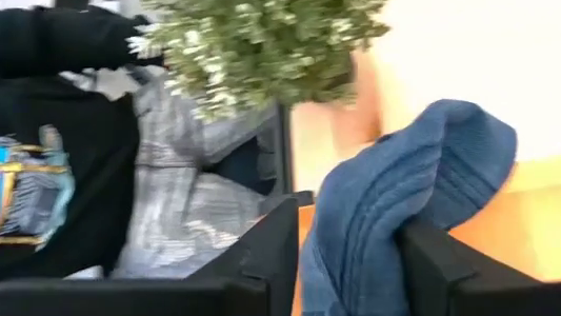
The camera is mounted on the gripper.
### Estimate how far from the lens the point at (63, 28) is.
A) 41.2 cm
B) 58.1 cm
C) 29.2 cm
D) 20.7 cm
B) 58.1 cm

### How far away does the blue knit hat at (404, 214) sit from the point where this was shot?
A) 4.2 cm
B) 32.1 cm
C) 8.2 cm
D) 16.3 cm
C) 8.2 cm

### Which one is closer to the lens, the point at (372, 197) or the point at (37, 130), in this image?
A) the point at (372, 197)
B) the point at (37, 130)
A) the point at (372, 197)

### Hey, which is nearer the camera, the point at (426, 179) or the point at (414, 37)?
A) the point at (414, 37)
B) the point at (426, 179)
B) the point at (426, 179)

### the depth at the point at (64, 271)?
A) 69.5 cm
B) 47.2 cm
B) 47.2 cm

